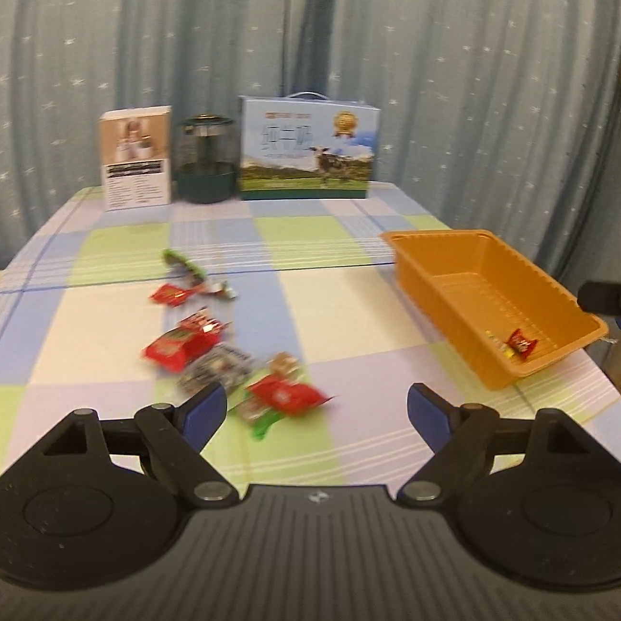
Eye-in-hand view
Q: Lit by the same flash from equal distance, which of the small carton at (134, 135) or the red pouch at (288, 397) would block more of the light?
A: the small carton
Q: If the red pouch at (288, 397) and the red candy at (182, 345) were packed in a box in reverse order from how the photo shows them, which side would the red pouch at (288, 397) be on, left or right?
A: left
